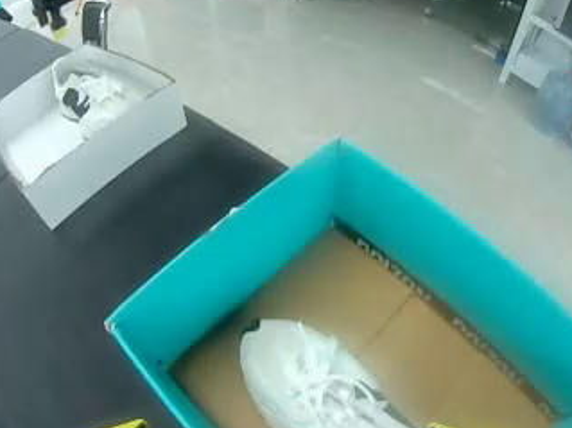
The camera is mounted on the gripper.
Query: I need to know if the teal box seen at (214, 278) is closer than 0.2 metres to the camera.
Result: no
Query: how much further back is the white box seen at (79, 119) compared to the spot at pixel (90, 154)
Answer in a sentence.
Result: The extra depth of the white box seen at (79, 119) over the spot at pixel (90, 154) is 0.131 metres.
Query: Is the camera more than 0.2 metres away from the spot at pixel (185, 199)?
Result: yes
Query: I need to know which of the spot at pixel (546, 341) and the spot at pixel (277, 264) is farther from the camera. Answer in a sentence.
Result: Comparing how far the spot at pixel (546, 341) and the spot at pixel (277, 264) are from the camera, the farther is the spot at pixel (277, 264).
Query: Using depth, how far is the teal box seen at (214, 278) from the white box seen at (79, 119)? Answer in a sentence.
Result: The estimated distance from the white box seen at (79, 119) to the teal box seen at (214, 278) is 0.511 metres.
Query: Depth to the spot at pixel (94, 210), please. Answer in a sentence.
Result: The camera depth at the spot at pixel (94, 210) is 0.539 metres.
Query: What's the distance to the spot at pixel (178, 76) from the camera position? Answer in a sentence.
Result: In camera coordinates, the spot at pixel (178, 76) has a depth of 2.228 metres.
